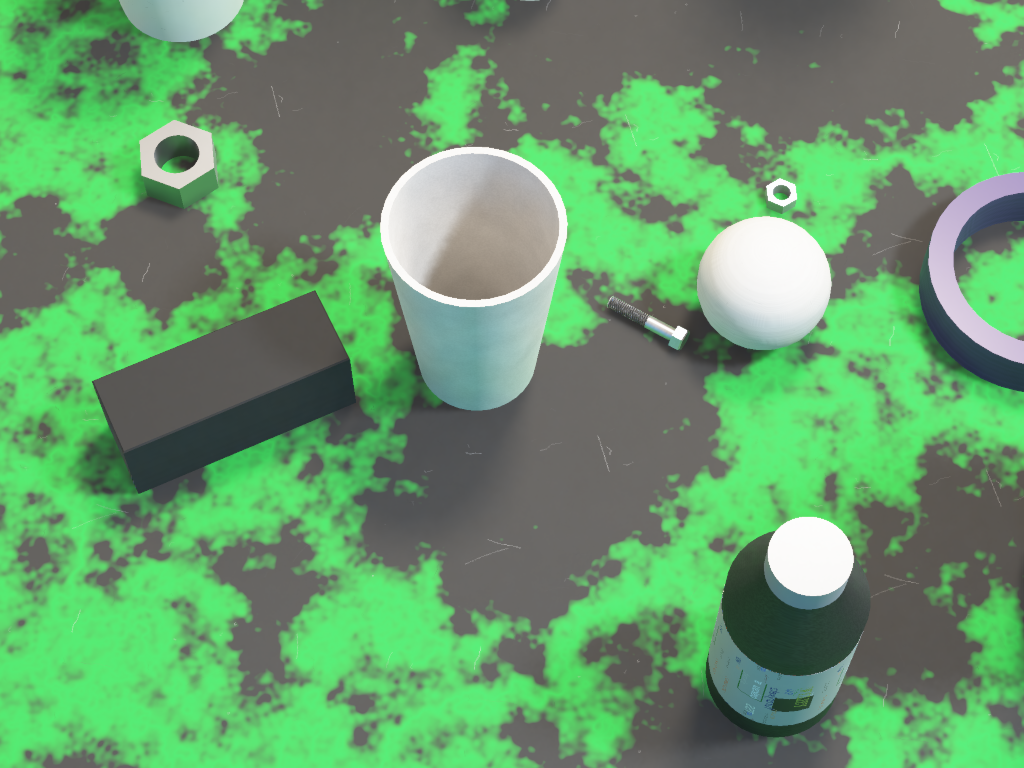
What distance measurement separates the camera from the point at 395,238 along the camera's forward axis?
0.846 m

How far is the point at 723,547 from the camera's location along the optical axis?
88.8cm

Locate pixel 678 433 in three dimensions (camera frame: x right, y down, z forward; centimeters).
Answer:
(7.1, 2.1, 91.1)

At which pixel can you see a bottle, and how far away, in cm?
[787, 628], 76.6 cm

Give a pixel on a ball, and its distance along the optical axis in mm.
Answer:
(764,283), 884 mm

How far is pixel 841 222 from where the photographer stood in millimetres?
959

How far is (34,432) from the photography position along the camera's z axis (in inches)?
35.87

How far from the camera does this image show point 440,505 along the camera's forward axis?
89.6cm

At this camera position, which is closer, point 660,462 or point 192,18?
point 660,462

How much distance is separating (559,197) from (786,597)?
18.5 centimetres

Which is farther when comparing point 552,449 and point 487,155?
point 552,449

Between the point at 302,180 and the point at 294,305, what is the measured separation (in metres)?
0.097

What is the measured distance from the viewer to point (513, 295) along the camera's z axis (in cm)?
81.5

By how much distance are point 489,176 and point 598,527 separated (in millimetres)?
154

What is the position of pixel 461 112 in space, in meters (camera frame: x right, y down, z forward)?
(-0.023, -0.125, 0.986)

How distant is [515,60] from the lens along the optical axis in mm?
999

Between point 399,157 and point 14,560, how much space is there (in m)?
0.250

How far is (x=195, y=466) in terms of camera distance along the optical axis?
35.41 inches

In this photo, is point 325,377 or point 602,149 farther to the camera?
point 602,149
